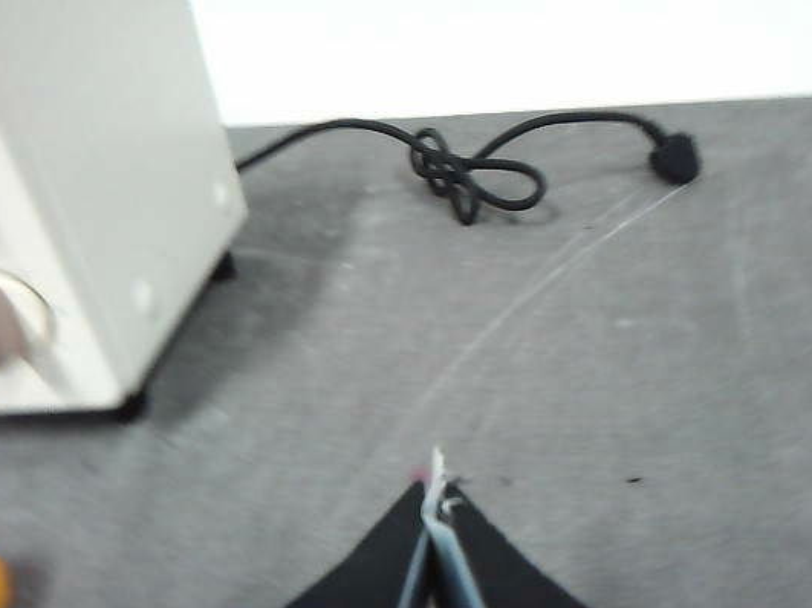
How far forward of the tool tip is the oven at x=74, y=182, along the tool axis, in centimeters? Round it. 17
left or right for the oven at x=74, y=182 left
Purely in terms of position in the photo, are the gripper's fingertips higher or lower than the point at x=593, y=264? lower
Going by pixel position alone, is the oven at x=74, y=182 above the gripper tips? yes
